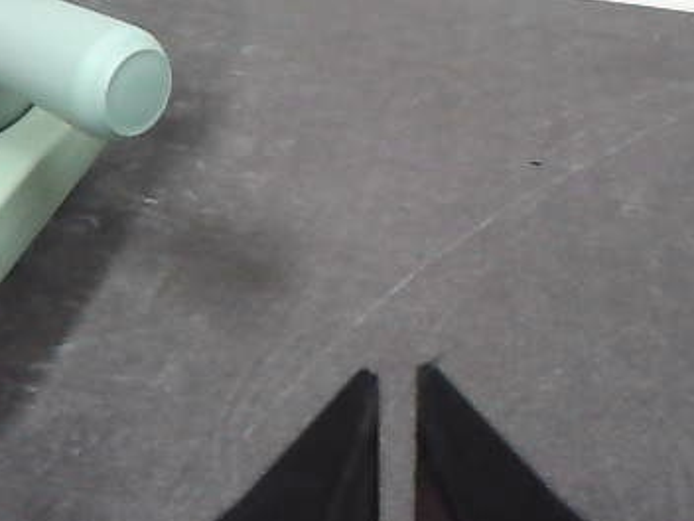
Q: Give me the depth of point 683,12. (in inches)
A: around 27.3 in
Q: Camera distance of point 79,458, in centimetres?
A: around 27.7 cm
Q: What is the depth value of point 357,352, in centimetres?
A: around 32.7 cm
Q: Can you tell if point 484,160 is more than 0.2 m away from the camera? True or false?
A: true
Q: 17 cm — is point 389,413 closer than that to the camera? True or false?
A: false
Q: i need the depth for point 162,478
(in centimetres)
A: around 27.4 cm
